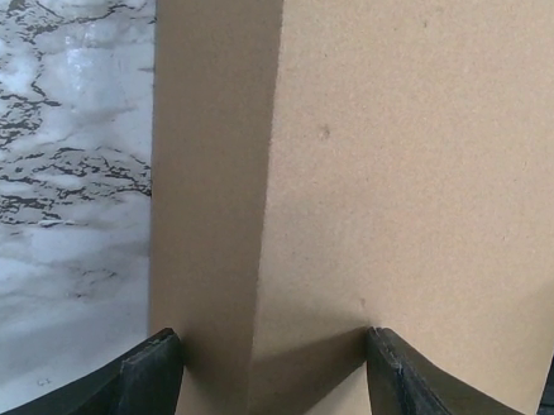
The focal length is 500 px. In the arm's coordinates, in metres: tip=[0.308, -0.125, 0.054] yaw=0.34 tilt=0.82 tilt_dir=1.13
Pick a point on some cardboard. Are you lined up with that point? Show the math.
Cardboard: at (383, 138)
Going straight down, the gripper lands at: (272, 338)
Error right in the picture ≈ 0.016 m
Error up in the picture ≈ 0.059 m
Picture right, in the arm's axes = (cos(yaw), sin(yaw)) = (cos(0.34), sin(0.34)) = (0.943, 0.333)
Picture up, in the arm's axes = (-sin(yaw), cos(yaw)) = (-0.333, 0.943)
Move = error right · picture right + error up · picture up = 0.016 · (0.943, 0.333) + 0.059 · (-0.333, 0.943) = (-0.005, 0.061) m
Target = tip + move = (0.308, -0.125) + (-0.005, 0.061) = (0.303, -0.064) m
Distance to move = √((-0.005)² + 0.061²) = 0.061 m
Lined up (within 0.02 m)? 0.061 ≥ 0.02, so no
